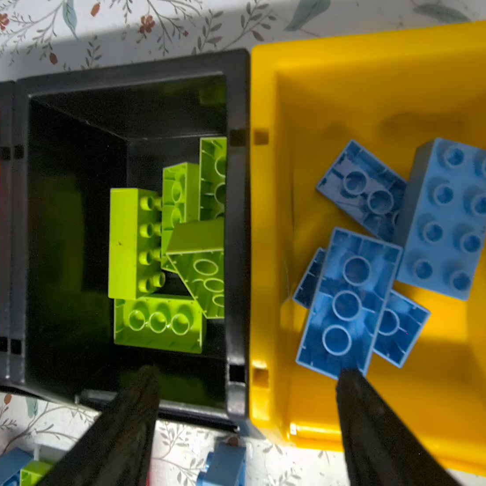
**Question:** Report the horizontal and vertical correction that brings the gripper in line with the blue brick at [359, 184].
**Answer:** Right by 0.059 m, up by 0.029 m.

**Question:** Quick one: lateral offset from the jaws to the black container at [104, 125]?
**Answer:** Left by 0.095 m.

**Question:** Right or left: which way to slide the gripper toward the green brick at [156, 322]?
**Answer:** Left.

**Question:** Along the gripper's pointing direction, would the blue brick at [359, 184] lie beyond a 0.2 m advance? True or false?
**Answer:** False.

